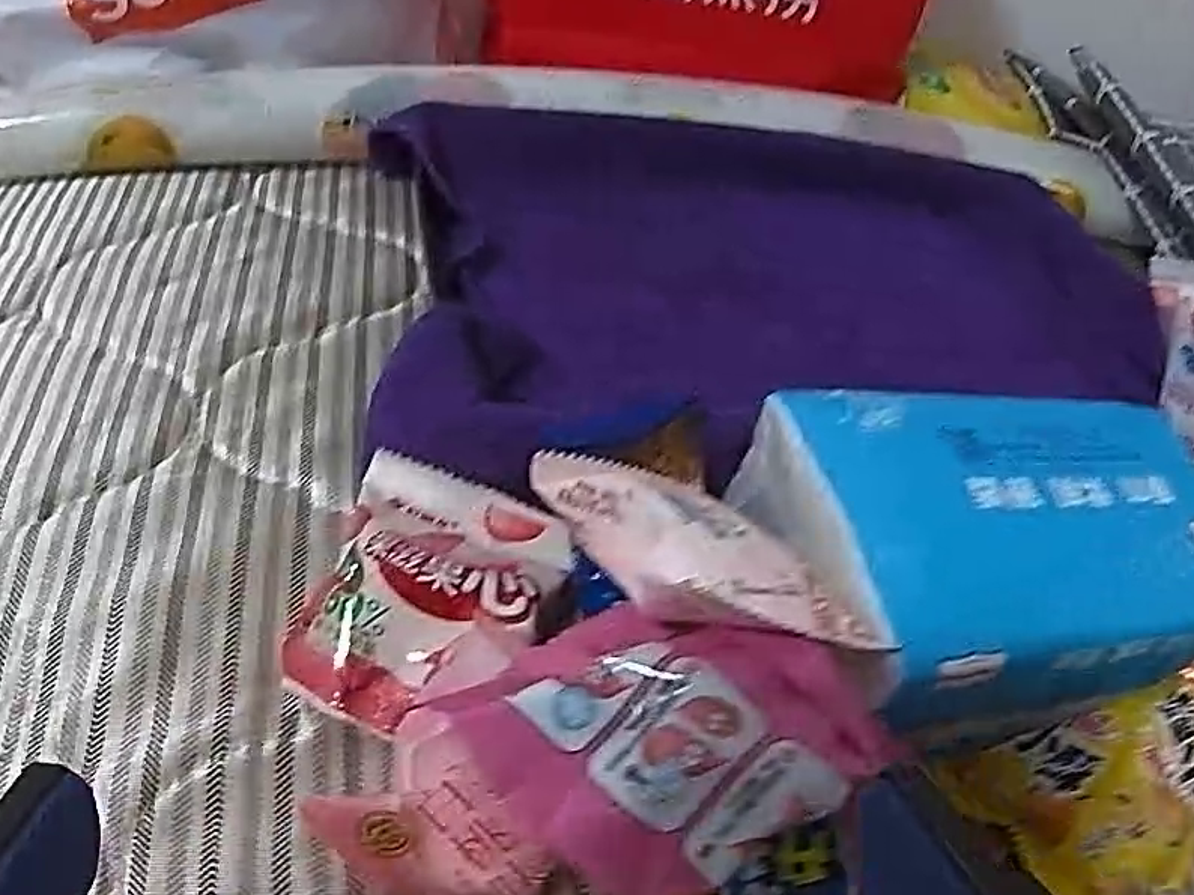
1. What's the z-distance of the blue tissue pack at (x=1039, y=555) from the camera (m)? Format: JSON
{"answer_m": 0.186}
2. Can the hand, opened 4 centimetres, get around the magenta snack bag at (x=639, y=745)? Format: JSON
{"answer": false}
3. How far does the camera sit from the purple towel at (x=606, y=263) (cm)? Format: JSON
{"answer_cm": 34.9}
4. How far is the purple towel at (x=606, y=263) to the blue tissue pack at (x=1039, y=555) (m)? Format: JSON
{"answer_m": 0.211}
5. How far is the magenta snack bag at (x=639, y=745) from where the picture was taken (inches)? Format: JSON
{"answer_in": 5.9}
